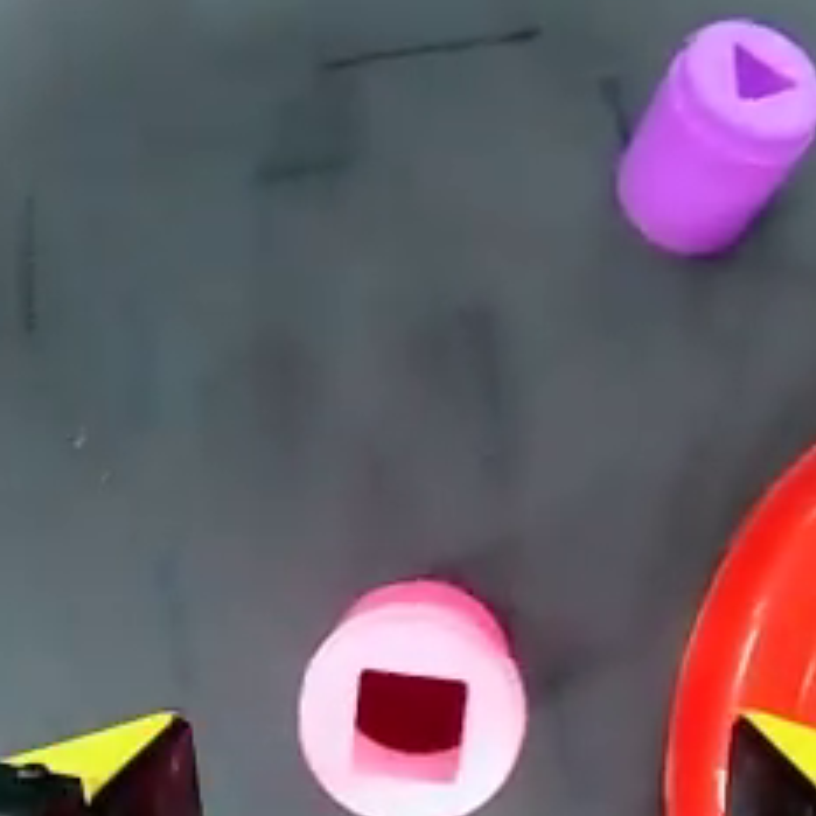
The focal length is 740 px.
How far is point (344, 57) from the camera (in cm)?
17.3
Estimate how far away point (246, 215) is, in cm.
16.7
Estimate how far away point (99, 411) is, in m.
0.16
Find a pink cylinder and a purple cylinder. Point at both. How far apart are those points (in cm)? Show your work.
Pink cylinder: pixel (408, 709), depth ≈ 11.0 cm
Purple cylinder: pixel (733, 113), depth ≈ 12.3 cm
Offset in the image plane ≈ 11.9 cm
Depth offset = 12.3 − 11.0 = 1.3 cm
Total distance = √(offset in the image plane² + depth offset²) = √(11.9² + 1.3²) = 12.0 cm
